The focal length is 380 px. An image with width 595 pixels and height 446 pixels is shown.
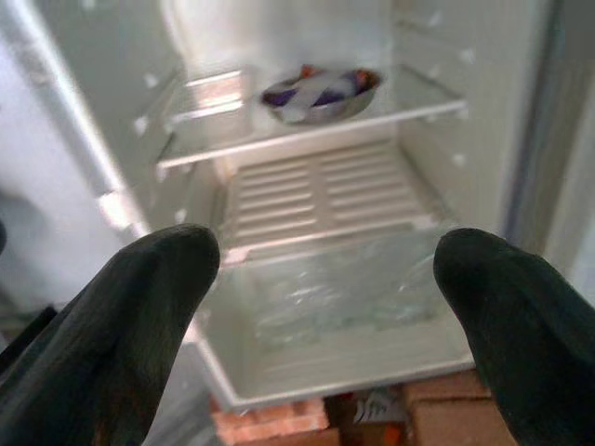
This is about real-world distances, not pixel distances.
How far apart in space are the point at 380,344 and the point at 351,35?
0.512 metres

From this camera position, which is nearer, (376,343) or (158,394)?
(158,394)

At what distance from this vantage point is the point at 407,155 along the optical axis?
2.149 feet

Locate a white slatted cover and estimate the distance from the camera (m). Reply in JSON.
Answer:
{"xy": [316, 195], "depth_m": 0.598}

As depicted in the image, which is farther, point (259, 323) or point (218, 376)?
point (259, 323)

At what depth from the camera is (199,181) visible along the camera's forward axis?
1.919ft

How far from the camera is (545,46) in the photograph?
309mm

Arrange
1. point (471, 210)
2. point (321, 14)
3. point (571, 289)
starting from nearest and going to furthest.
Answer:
point (571, 289)
point (471, 210)
point (321, 14)

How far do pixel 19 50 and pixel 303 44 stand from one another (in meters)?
0.419

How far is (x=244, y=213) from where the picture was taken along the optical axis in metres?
0.596

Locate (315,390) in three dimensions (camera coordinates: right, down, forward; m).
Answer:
(0.025, 0.273, 0.616)

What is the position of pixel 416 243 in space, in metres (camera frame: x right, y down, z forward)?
(0.170, 0.031, 0.556)

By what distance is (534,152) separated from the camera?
0.359 metres

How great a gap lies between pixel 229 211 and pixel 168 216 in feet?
0.535

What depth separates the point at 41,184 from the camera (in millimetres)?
843

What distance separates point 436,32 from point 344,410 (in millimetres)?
723

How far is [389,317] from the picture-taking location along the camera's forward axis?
0.657m

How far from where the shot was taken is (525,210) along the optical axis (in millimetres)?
389
